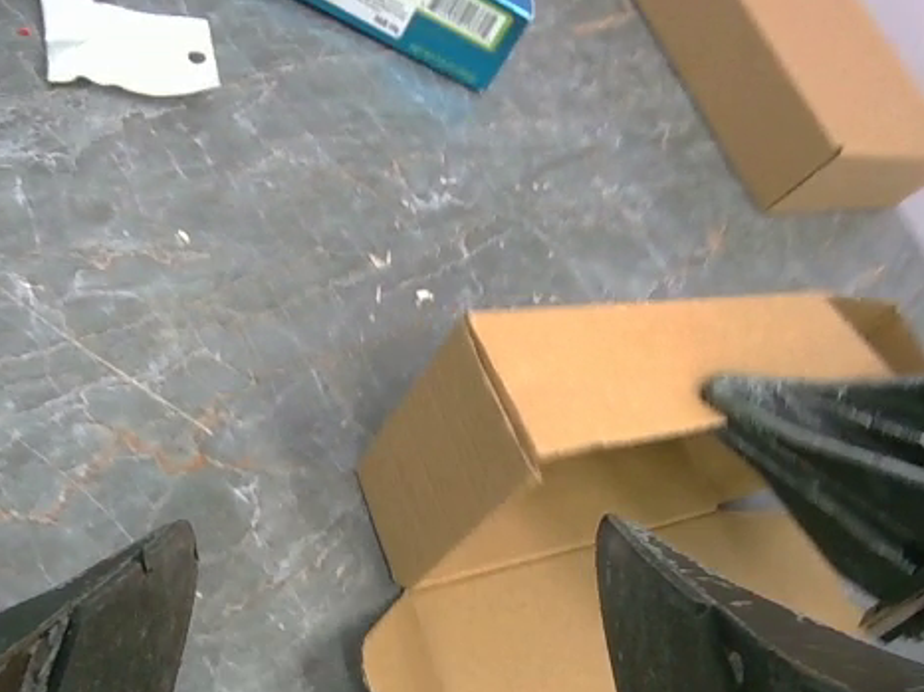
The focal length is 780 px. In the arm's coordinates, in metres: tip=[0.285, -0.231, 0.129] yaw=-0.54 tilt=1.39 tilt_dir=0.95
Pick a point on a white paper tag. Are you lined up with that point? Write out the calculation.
White paper tag: pixel (157, 54)
Where the gripper would land if lowered straight down: (230, 671)
Error right in the image ~ -0.063 m
Error up in the image ~ 0.243 m
Image right, in the arm's axes = (cos(yaw), sin(yaw)) = (cos(-0.54), sin(-0.54)) = (0.858, -0.514)
Image up, in the arm's axes = (-sin(yaw), cos(yaw)) = (0.514, 0.858)
Move = error right * image right + error up * image up = -0.063 * (0.858, -0.514) + 0.243 * (0.514, 0.858) = (0.071, 0.241) m
Goal = tip + move = (0.285, -0.231) + (0.071, 0.241) = (0.356, 0.010) m
Length of the move = sqrt(0.071**2 + 0.241**2) = 0.251 m
Lined up (within 0.02 m)? 0.251 >= 0.02, so no
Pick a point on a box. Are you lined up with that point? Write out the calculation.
Box: pixel (554, 419)
Where the gripper would land if lowered straight down: (230, 671)
Error right in the image ~ 0.059 m
Error up in the image ~ 0.054 m
Image right, in the arm's axes = (cos(yaw), sin(yaw)) = (cos(-0.54), sin(-0.54)) = (0.858, -0.514)
Image up, in the arm's axes = (-sin(yaw), cos(yaw)) = (0.514, 0.858)
Move = error right * image right + error up * image up = 0.059 * (0.858, -0.514) + 0.054 * (0.514, 0.858) = (0.078, 0.016) m
Goal = tip + move = (0.285, -0.231) + (0.078, 0.016) = (0.363, -0.215) m
Length of the move = sqrt(0.078**2 + 0.016**2) = 0.080 m
Lined up (within 0.02 m)? 0.080 >= 0.02, so no
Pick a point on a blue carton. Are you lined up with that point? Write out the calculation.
Blue carton: pixel (457, 18)
Where the gripper would land if lowered straight down: (230, 671)
Error right in the image ~ 0.069 m
Error up in the image ~ 0.320 m
Image right, in the arm's axes = (cos(yaw), sin(yaw)) = (cos(-0.54), sin(-0.54)) = (0.858, -0.514)
Image up, in the arm's axes = (-sin(yaw), cos(yaw)) = (0.514, 0.858)
Move = error right * image right + error up * image up = 0.069 * (0.858, -0.514) + 0.320 * (0.514, 0.858) = (0.224, 0.239) m
Goal = tip + move = (0.285, -0.231) + (0.224, 0.239) = (0.509, 0.008) m
Length of the move = sqrt(0.224**2 + 0.239**2) = 0.328 m
Lined up (within 0.02 m)? 0.328 >= 0.02, so no
